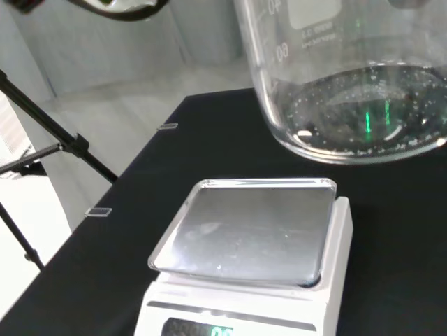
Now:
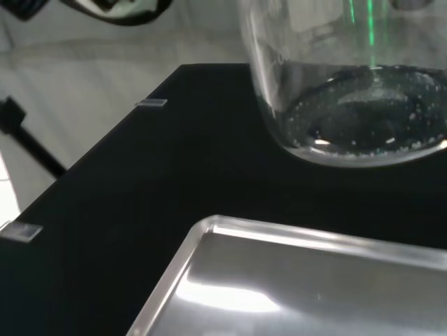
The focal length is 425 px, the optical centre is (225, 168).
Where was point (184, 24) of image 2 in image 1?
[186, 64]
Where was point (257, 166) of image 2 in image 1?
[238, 158]
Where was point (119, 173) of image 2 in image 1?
[152, 173]
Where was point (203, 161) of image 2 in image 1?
[204, 159]
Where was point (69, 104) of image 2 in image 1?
[103, 135]
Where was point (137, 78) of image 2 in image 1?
[155, 108]
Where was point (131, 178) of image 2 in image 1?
[160, 175]
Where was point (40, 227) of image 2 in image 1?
[110, 208]
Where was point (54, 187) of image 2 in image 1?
[113, 186]
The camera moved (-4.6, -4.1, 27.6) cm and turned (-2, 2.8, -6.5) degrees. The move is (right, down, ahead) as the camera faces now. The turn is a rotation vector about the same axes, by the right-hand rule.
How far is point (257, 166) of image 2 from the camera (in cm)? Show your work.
In image 1: (238, 158)
Lens distortion: small
Without the rotation = (238, 158) rotated by (2, -2.8, 6.5) degrees = (219, 144)
Shift in x = 219 − 257 = -38 px
Pixels from centre = 219 − 225 = -6 px
Depth = (focal length × move right − pixels from centre × move ahead) ÷ shift = (425 × (-4.6) − (-6) × 27.6) ÷ (-38) = (-1955 − (-165.6)) ÷ (-38) = -1789.4 ÷ (-38) = 47.1 cm
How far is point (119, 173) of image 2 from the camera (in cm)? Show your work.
In image 1: (152, 173)
Lens distortion: small
Without the rotation = (152, 173) rotated by (2, -2.8, 6.5) degrees = (131, 149)
Shift in y = 149 − 173 = -24 px
Pixels from centre = 149 − 168 = -19 px
Depth = (focal length × move down − pixels from centre × move ahead) ÷ shift = (425 × (-4.1) − (-19) × 27.6) ÷ (-24) = (-1742.5 − (-524.4)) ÷ (-24) = -1218.1 ÷ (-24) = 50.8 cm
